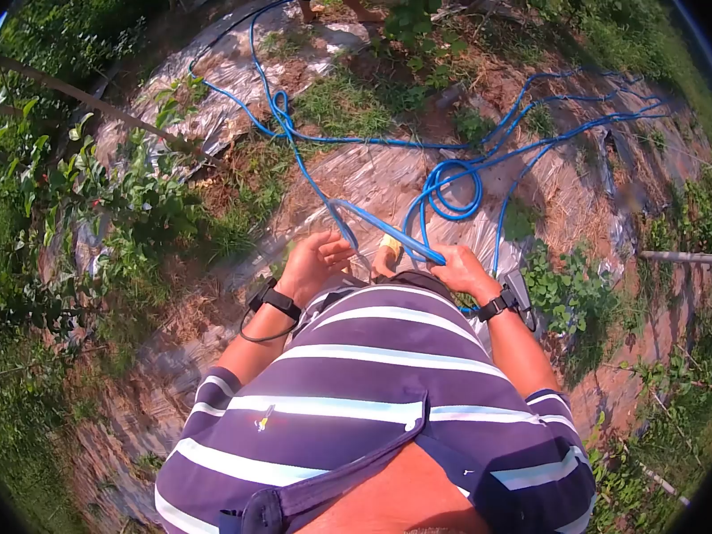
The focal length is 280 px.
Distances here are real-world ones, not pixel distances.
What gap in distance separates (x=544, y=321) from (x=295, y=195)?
1.510 meters

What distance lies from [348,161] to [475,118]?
0.714 metres

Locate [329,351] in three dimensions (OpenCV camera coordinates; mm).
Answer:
(-26, 83, 261)

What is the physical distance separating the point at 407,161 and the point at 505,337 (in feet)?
3.665

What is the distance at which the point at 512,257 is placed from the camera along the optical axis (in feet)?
4.210

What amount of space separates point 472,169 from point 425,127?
1.117 feet

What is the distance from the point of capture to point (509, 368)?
368 millimetres

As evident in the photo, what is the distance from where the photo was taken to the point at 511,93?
4.140 feet

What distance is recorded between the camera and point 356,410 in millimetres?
195

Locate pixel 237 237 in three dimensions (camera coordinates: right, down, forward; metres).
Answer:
(-0.582, -0.145, 1.264)

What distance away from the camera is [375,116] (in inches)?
49.55

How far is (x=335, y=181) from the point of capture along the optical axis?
4.189 feet

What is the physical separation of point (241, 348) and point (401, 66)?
158.1 cm

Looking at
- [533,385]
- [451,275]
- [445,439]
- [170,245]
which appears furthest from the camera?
[170,245]

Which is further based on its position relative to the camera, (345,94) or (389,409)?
(345,94)

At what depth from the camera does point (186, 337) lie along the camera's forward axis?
53.63 inches

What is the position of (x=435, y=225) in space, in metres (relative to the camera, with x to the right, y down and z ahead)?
(0.398, -0.205, 1.325)

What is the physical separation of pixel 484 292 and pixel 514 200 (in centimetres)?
113.4

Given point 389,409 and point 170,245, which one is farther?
point 170,245

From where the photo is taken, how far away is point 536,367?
0.348 meters

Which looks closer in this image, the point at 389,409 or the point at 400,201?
the point at 389,409

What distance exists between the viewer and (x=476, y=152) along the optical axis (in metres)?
1.309

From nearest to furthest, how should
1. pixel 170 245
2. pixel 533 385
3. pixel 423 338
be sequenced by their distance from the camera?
1. pixel 423 338
2. pixel 533 385
3. pixel 170 245
